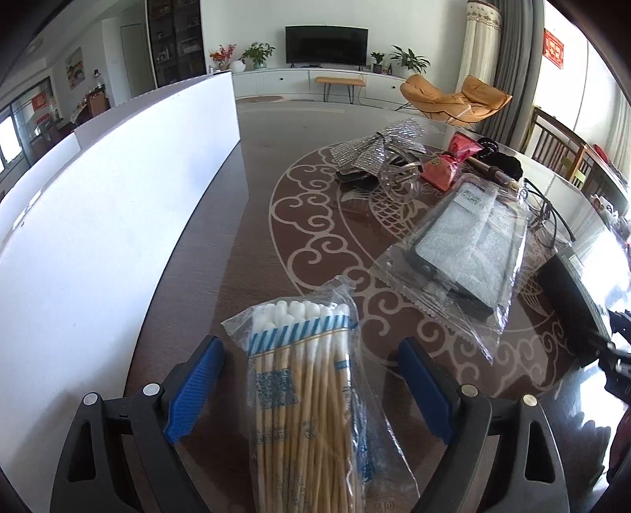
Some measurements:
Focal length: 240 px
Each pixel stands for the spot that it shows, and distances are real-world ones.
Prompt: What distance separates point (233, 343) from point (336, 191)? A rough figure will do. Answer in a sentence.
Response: The vector from point (233, 343) to point (336, 191) has a length of 0.15 meters.

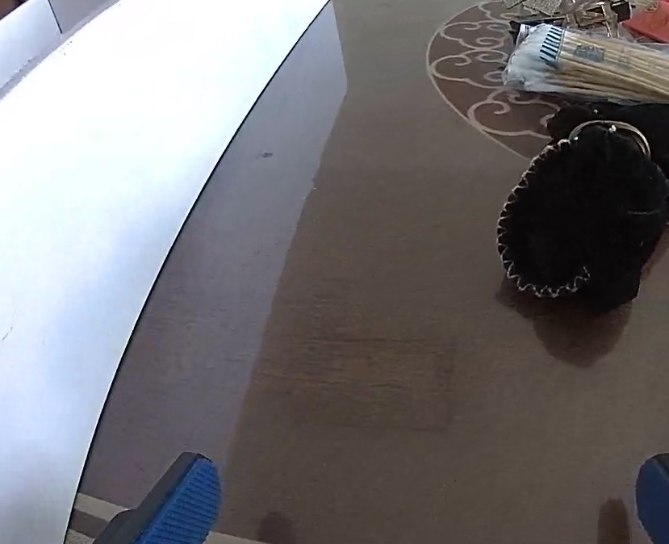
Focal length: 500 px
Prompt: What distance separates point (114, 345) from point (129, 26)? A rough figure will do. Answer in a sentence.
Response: The vector from point (114, 345) to point (129, 26) has a length of 0.12 meters.

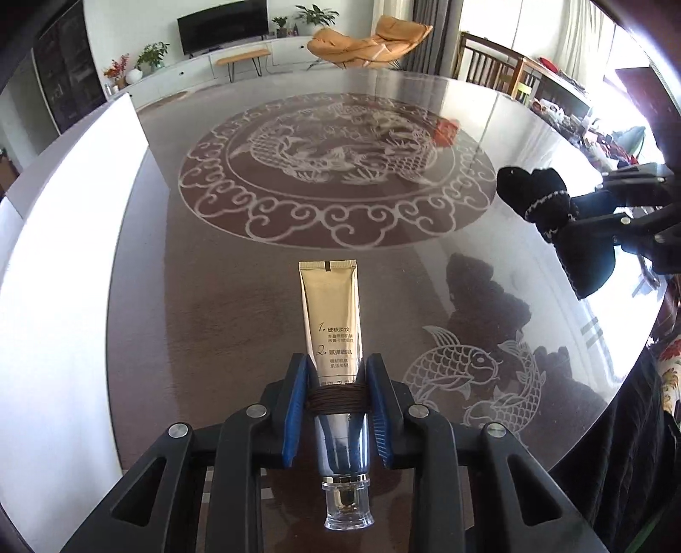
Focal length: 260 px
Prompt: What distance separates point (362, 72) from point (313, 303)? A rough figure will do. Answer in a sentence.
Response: The vector from point (362, 72) to point (313, 303) has a length of 0.59 meters.

